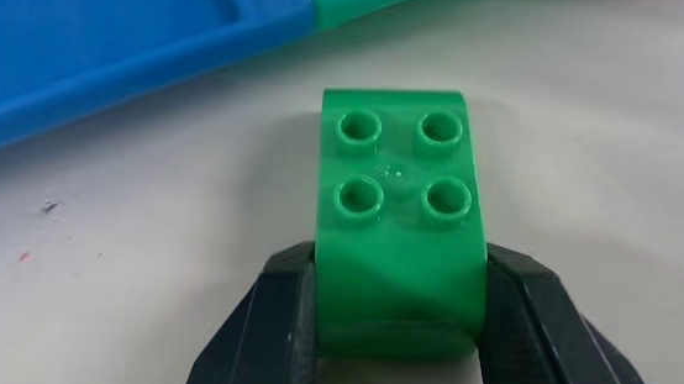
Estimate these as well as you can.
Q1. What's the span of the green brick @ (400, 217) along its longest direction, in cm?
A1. 5.7 centimetres

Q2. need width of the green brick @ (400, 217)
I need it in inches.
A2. 1.2 inches

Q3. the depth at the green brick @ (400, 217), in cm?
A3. 9.0 centimetres

